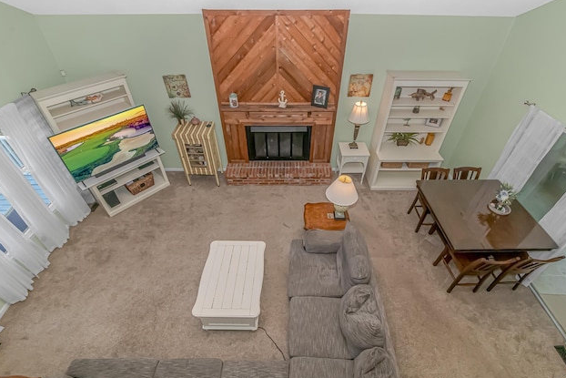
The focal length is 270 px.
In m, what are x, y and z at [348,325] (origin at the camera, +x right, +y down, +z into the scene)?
(0.63, 1.30, 2.58)

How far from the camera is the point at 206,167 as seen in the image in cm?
515

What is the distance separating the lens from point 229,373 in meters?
2.58

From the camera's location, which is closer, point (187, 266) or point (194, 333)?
point (194, 333)

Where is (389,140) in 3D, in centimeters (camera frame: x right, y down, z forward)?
(208, -93, 530)

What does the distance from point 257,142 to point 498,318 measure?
455 cm

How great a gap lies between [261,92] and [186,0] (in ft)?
5.38

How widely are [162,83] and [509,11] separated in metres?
5.27

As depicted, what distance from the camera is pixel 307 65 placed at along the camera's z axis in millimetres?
4428

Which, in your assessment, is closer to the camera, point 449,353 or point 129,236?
point 449,353

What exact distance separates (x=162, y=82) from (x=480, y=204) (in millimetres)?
5257

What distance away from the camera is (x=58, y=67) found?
439cm

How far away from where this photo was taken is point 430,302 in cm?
357

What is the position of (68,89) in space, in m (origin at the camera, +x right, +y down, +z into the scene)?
(-3.04, -1.40, 3.92)

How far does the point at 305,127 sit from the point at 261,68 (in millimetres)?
1254

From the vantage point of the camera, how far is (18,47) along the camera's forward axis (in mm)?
3696

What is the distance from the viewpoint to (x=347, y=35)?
4.10m

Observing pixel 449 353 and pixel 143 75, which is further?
pixel 143 75

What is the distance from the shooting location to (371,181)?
532cm

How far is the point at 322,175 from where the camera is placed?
5322 millimetres

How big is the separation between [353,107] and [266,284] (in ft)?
10.6
